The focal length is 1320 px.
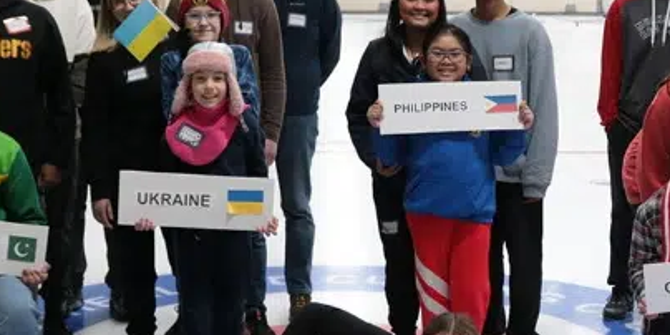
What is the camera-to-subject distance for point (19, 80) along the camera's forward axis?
4.63m

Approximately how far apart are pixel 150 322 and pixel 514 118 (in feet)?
4.64

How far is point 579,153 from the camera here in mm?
10482

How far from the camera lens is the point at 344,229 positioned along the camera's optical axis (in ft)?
24.2

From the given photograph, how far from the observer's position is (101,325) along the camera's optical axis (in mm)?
5300

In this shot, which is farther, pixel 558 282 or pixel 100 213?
pixel 558 282

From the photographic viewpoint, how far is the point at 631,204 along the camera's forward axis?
195 inches

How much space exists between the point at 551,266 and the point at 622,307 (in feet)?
3.51

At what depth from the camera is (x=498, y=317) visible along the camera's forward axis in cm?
491

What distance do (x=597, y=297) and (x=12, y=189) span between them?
2791 mm

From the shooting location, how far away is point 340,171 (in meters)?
9.64

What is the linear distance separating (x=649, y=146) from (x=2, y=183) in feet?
7.17

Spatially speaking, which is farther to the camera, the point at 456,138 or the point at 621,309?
the point at 621,309

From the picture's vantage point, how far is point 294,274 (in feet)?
17.5

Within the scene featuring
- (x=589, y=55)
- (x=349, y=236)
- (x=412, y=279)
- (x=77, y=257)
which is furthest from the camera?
(x=589, y=55)

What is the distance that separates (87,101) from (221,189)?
705mm

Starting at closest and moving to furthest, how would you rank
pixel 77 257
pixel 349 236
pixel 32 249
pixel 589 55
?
1. pixel 32 249
2. pixel 77 257
3. pixel 349 236
4. pixel 589 55

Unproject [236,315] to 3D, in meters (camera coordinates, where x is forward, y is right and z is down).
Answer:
(4.23, -0.32, 0.48)

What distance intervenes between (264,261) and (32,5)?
1.34 meters

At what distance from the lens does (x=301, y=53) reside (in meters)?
5.38

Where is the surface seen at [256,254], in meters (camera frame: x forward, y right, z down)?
(5.15, -0.31, 0.34)

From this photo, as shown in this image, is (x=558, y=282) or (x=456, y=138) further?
(x=558, y=282)

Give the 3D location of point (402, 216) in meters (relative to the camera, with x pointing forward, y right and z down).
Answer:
(4.66, 0.24, 0.17)
